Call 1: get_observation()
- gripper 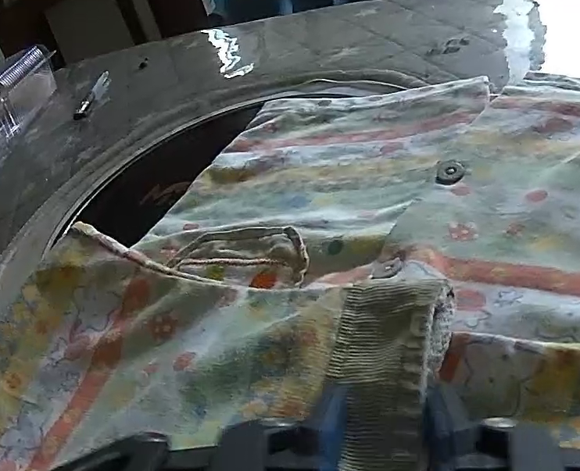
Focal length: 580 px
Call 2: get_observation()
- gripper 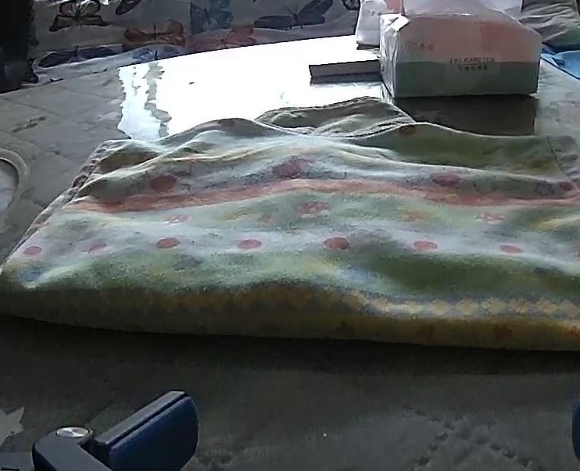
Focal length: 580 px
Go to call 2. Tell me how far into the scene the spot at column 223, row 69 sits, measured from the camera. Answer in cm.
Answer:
58 cm
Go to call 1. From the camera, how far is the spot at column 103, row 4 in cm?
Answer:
278 cm
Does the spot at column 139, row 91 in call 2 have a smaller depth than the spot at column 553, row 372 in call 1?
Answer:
Nope
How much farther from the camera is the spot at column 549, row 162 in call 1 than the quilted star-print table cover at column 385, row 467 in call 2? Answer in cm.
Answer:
9 cm
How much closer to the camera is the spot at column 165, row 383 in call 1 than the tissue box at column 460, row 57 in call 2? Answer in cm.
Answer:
22 cm
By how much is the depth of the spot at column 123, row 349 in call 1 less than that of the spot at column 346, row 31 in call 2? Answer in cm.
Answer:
169 cm
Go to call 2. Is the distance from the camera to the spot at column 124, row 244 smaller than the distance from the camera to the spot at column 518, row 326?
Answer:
Nope
